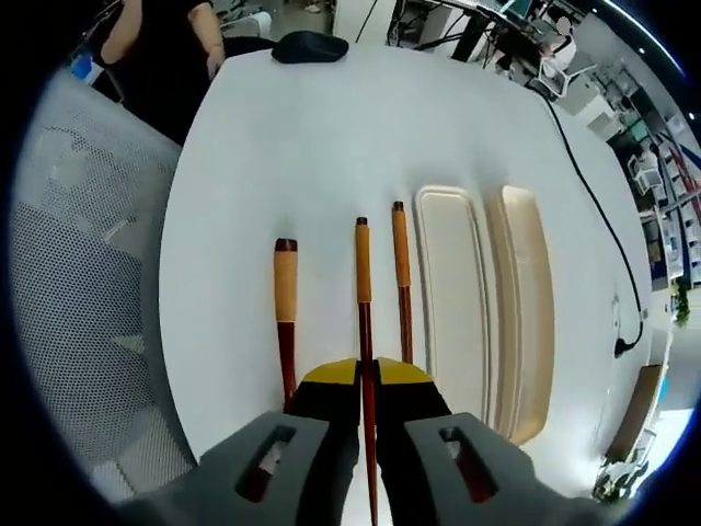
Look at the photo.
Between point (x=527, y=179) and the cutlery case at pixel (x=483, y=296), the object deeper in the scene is point (x=527, y=179).
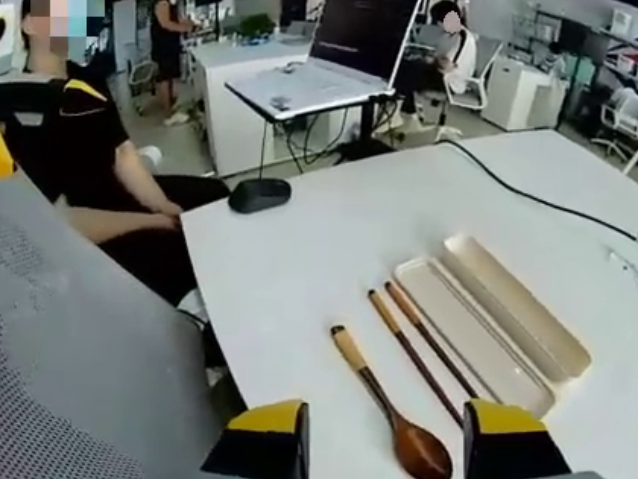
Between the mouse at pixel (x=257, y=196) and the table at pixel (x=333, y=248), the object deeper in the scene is the mouse.
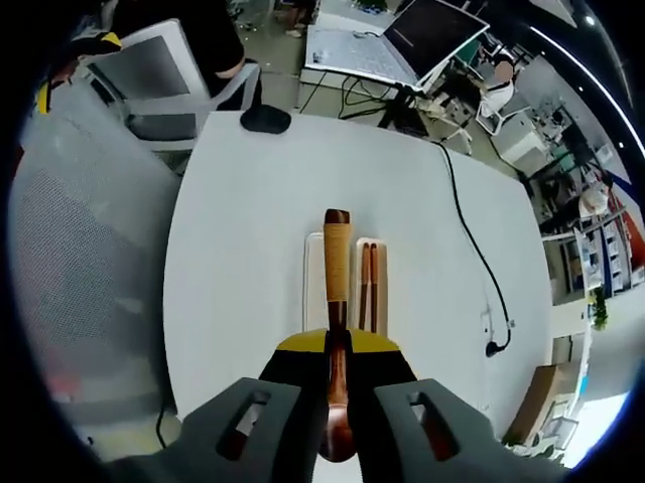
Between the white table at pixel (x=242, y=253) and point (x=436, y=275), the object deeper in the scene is point (x=436, y=275).
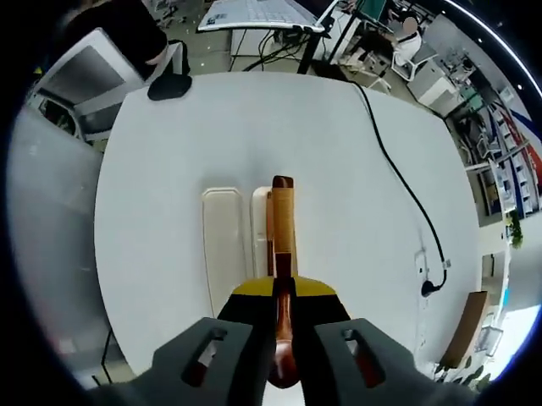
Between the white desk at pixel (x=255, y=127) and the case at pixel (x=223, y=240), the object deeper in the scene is the white desk.
